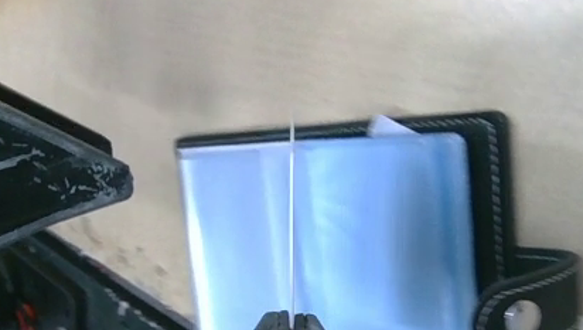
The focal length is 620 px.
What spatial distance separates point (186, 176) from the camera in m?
0.275

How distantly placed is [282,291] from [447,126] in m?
0.096

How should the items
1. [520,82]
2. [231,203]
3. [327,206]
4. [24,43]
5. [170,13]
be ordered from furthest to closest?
[24,43] > [170,13] > [231,203] > [327,206] > [520,82]

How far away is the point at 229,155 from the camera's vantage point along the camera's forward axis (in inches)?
9.90

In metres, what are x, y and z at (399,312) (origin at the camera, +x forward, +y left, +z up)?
(0.201, -0.036, -0.049)

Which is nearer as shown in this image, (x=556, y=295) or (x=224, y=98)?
(x=556, y=295)

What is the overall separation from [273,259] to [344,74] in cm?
7.7

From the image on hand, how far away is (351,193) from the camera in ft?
0.681

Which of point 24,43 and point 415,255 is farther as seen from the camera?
point 24,43

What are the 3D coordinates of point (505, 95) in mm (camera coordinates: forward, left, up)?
(176, -61, 19)

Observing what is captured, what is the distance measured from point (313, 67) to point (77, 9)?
16.5cm

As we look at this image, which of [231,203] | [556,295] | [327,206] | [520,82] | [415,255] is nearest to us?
[556,295]

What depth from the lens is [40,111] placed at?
0.754ft

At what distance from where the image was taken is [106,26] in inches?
12.25

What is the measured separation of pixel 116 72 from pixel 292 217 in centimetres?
13.5

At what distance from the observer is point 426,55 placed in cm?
19.2

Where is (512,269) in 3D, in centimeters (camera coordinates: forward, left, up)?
(17.6, -6.5, -3.1)

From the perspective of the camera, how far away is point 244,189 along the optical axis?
247mm

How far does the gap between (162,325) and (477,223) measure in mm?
208

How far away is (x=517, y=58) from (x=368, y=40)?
51 millimetres

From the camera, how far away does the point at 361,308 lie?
21.2 centimetres

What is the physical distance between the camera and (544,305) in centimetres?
15.0

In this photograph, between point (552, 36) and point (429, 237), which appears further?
point (429, 237)
